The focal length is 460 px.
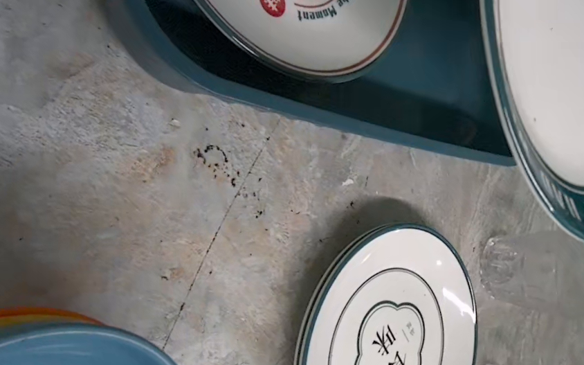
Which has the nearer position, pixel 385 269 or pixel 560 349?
pixel 385 269

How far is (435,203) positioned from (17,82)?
0.32m

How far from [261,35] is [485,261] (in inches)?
12.42

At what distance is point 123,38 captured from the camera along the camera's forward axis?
283mm

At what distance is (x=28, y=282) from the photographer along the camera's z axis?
254 millimetres

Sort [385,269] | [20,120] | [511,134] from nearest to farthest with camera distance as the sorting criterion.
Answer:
[511,134], [20,120], [385,269]

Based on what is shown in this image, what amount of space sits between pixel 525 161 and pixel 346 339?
0.691ft

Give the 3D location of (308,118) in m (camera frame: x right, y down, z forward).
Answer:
(0.011, -0.031, 0.256)

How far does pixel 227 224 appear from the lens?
12.22 inches

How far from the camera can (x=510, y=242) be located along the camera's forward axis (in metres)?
0.44

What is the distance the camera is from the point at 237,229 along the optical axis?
0.31 meters

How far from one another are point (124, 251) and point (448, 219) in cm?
28.8

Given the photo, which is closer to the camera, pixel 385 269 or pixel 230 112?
pixel 230 112

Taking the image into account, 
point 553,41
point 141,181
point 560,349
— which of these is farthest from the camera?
point 560,349

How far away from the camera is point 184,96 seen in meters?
0.30

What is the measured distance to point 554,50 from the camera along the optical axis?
0.21 m

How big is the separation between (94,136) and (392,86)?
0.23 meters

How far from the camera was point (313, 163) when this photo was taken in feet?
1.14

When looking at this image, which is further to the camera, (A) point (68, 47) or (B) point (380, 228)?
(B) point (380, 228)

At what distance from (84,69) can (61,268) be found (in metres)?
0.10

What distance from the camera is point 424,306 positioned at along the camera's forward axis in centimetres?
39.5

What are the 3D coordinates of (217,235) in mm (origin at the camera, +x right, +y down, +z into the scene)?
(-43, 32, 307)

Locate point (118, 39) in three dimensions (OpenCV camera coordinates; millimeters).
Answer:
(-87, -70, 282)
